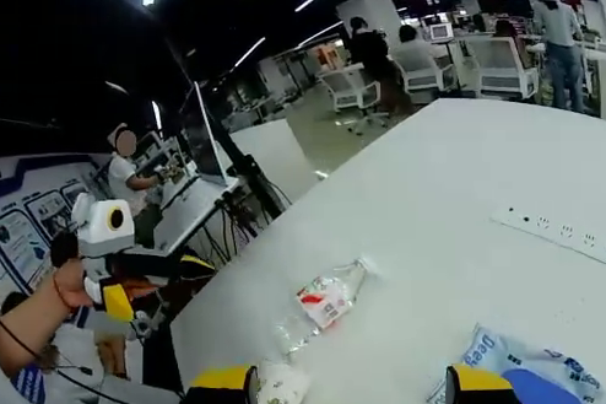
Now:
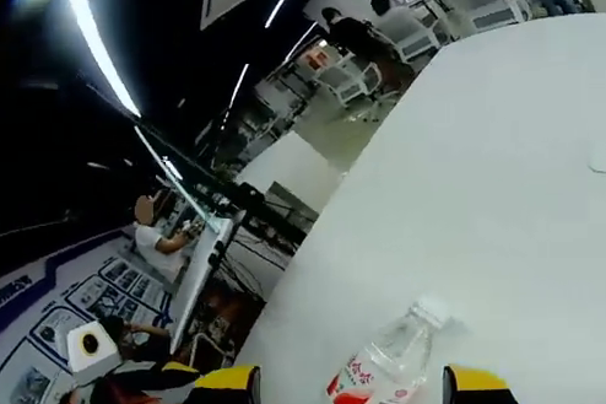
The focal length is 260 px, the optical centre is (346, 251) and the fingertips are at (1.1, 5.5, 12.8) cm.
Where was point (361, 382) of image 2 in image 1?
[320, 289]
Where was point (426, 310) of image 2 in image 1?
[365, 262]
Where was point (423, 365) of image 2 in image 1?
[356, 294]
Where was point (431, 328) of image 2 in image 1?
[365, 273]
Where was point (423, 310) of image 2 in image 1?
[364, 262]
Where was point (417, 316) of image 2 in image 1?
[360, 264]
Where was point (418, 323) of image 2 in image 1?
[359, 267]
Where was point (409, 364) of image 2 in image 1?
[349, 287]
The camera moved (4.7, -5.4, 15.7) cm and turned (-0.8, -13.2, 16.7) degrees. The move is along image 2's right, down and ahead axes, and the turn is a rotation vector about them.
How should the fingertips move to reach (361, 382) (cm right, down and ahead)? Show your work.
Same point in image 1: (320, 289)
Lens distortion: too large to triangulate
Depth: about 17.2 cm
Right of the camera: about 1.0 cm
Down from the camera: about 9.6 cm
Offset = (right, down, depth) - fingertips = (1.0, 9.6, 17.2) - (1.1, 5.5, 12.8) = (-0.1, 4.1, 4.4) cm
If I closed now, would that point be between the fingertips? no
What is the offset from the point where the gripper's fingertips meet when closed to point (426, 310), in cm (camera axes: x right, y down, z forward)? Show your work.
Same point in image 1: (365, 262)
Lens distortion: small
With the camera's turn undone = (365, 262) rotated by (0.8, 13.2, -16.7) degrees = (428, 244)
Parallax in y = 244 - 310 = -66 px
Pixels from centre = 244 - 251 = -7 px
Depth = (focal length * move down - pixels from centre * move ahead) / parallax = (260 * (-5.4) - (-7) * 15.7) / (-66) = (-1404 - (-109.9)) / (-66) = -1294.1 / (-66) = 19.6 cm
Right of the camera: about 6.3 cm
Down from the camera: about 4.6 cm
Offset = (right, down, depth) - fingertips = (6.3, 4.6, 19.6) - (1.1, 5.5, 12.8) = (5.2, -0.9, 6.8) cm
If I closed now, would that point be between the fingertips? no
